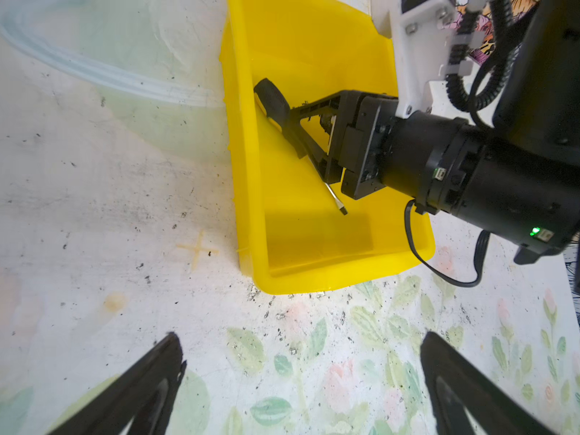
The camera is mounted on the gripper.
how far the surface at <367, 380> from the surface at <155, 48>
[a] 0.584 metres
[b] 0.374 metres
[b]
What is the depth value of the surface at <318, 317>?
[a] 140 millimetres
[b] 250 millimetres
[b]
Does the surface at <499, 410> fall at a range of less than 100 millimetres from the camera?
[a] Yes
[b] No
[a]
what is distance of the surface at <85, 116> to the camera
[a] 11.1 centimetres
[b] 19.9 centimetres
[b]
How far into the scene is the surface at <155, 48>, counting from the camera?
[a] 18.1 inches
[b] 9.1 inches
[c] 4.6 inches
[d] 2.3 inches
[b]
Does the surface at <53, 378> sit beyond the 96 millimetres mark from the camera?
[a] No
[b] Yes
[b]
